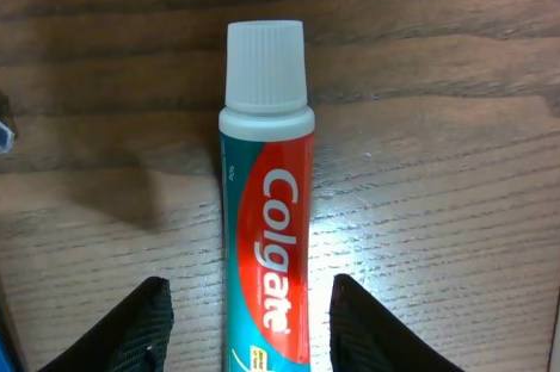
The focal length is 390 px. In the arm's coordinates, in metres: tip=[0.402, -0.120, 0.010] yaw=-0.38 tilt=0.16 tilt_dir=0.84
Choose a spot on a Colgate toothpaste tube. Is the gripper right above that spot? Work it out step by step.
Colgate toothpaste tube: pixel (266, 217)
Spot straight below the gripper: (237, 292)
Gap right in the image ~ 0.006 m
Gap up in the image ~ 0.022 m
Image right, in the arm's axes = (cos(yaw), sin(yaw)) = (cos(-0.38), sin(-0.38)) = (0.929, -0.371)
Image up, in the arm's axes = (-sin(yaw), cos(yaw)) = (0.371, 0.929)
Move = gap right * image right + gap up * image up = 0.006 * (0.929, -0.371) + 0.022 * (0.371, 0.929) = (0.014, 0.018) m
Target = tip + move = (0.402, -0.120) + (0.014, 0.018) = (0.416, -0.102) m
Distance to move = sqrt(0.014**2 + 0.018**2) = 0.023 m
Lined up (within 0.02 m)? 0.023 >= 0.02, so no
